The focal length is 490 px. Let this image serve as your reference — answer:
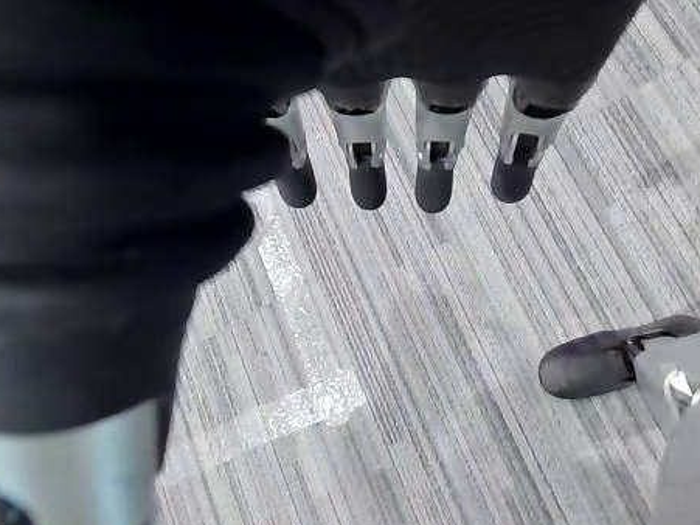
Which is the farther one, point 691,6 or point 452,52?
point 691,6

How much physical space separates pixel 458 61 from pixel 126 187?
67mm

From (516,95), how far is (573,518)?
1.909 feet

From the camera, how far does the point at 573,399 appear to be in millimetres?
569

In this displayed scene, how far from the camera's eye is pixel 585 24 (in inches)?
3.42

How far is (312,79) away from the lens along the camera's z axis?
2.54 inches

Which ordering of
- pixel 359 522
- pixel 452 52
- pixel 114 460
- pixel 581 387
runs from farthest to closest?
pixel 359 522 > pixel 581 387 > pixel 452 52 > pixel 114 460

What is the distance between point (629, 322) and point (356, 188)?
1.463 feet

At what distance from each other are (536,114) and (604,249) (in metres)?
0.489

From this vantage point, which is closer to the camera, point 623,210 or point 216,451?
point 623,210

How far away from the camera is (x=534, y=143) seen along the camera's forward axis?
17.3 centimetres

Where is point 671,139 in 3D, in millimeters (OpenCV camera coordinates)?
(384, -148, 564)

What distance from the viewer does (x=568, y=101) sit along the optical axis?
13.5cm

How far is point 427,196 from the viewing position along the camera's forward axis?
0.352 metres

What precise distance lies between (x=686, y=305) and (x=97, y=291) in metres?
0.637

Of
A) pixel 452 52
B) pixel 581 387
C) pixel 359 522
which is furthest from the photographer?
pixel 359 522

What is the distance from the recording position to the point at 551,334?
0.581 metres

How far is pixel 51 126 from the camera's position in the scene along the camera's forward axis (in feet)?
0.144

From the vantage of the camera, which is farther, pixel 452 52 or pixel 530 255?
pixel 530 255

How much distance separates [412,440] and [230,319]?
29.9 centimetres

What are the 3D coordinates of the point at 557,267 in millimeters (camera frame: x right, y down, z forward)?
(253, 6, 585)

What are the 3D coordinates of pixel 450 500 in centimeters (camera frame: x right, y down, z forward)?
(12.3, 29.0, 60.5)

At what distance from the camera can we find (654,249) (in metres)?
0.556
